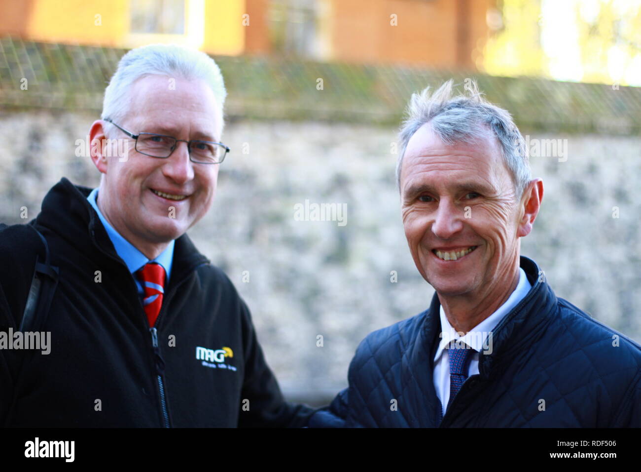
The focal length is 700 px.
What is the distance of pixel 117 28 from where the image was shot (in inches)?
467

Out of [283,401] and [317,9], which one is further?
[317,9]

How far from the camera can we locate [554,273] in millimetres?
9938

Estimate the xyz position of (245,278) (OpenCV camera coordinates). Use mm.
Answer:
(-927, 523, 8680)

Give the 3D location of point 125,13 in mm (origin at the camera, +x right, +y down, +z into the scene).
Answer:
(-3347, -3813, 12008)

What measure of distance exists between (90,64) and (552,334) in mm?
7184

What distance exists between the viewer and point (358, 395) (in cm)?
278

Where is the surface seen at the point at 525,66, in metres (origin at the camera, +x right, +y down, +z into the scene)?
(6.87, -5.66, 23.45)

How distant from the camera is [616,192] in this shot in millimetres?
10305

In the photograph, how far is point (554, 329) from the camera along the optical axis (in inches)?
92.4

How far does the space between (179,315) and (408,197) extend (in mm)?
1077

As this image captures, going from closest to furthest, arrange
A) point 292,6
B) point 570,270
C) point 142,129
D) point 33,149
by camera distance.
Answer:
point 142,129
point 33,149
point 570,270
point 292,6

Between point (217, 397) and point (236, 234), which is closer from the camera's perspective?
point (217, 397)

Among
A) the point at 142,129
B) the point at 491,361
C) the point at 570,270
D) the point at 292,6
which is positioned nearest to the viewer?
the point at 491,361

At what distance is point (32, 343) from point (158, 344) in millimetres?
491

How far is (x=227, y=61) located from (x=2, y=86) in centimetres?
260

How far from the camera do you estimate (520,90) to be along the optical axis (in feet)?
32.6

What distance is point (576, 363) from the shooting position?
7.34 feet

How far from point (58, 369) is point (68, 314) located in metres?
0.20

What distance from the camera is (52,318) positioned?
2441 millimetres

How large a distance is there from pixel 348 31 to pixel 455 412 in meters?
12.4

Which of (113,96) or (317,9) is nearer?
(113,96)

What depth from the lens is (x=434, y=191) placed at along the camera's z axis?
2.41 meters
